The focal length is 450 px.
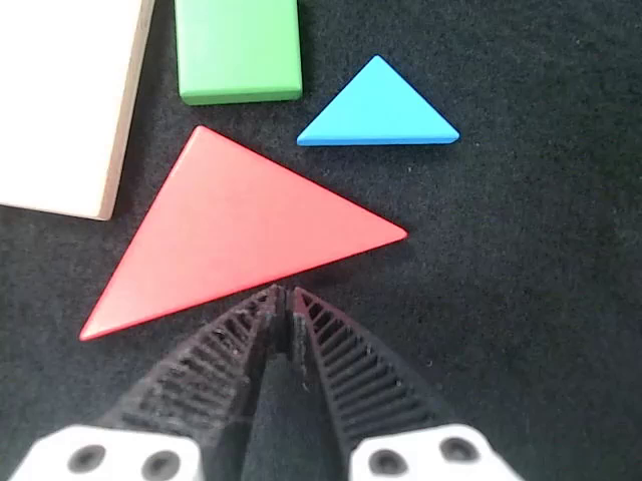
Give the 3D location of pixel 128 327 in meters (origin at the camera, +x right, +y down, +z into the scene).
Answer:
(-0.054, 0.027, 0.134)

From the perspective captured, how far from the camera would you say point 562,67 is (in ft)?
0.463

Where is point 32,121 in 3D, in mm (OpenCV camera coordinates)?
(-82, -32, 132)

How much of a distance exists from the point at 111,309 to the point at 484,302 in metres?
0.107

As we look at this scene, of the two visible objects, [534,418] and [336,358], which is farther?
[534,418]

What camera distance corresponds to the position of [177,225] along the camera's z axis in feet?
0.420

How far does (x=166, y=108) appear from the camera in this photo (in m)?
0.138

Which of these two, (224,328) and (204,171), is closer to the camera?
(224,328)

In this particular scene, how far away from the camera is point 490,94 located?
0.140 m

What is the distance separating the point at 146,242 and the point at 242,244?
0.026m

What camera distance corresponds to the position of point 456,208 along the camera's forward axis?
0.454 ft

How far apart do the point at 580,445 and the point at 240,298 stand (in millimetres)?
110

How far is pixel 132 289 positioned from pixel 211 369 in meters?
0.044

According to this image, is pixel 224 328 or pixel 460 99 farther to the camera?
pixel 460 99

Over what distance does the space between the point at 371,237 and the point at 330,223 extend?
1.3 cm

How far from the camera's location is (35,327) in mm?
132

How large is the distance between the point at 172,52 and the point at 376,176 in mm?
73

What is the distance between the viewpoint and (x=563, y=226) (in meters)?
0.139

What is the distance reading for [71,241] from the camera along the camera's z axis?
13.4 centimetres

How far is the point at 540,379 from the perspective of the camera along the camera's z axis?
0.136 metres

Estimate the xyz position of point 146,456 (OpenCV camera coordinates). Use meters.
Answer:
(-0.026, 0.035, 0.072)
